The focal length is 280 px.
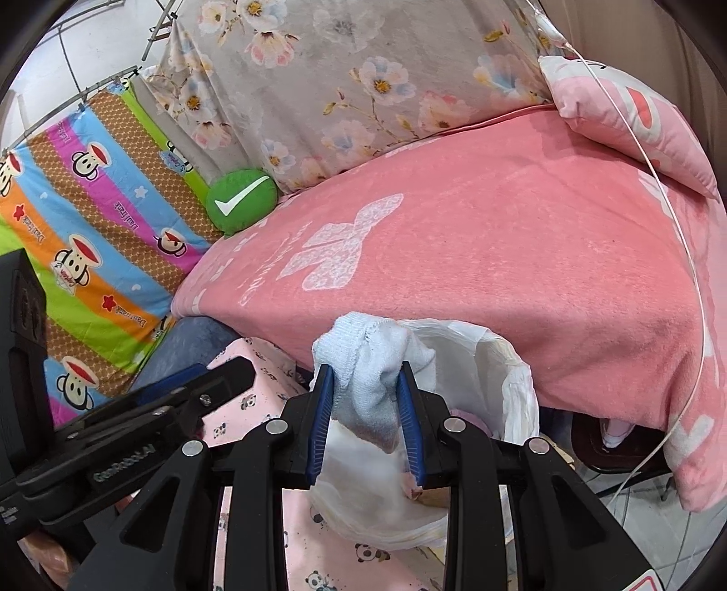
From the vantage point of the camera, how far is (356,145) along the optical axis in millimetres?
878

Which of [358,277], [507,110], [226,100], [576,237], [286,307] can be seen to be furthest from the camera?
[226,100]

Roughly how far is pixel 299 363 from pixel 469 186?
0.52 metres

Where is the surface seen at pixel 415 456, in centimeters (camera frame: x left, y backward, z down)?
(-1.4, -7.2, 4.3)

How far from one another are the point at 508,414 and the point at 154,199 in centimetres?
135.5

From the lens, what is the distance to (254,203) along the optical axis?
3.722ft

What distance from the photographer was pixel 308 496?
241 millimetres

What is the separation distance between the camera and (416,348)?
0.13m

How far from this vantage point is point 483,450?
0.06m

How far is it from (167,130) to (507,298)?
1.47 metres

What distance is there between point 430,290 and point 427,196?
24.8 centimetres

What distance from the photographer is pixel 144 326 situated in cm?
88.3

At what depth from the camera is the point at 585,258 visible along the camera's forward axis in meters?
0.23

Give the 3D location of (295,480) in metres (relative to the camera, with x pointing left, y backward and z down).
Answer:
(0.019, -0.064, 0.047)

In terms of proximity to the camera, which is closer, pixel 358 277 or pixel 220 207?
pixel 358 277

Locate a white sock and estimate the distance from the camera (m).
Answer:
[370, 363], 0.118 m

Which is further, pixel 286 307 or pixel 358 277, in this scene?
pixel 286 307

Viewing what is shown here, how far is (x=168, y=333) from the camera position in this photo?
97.2 centimetres
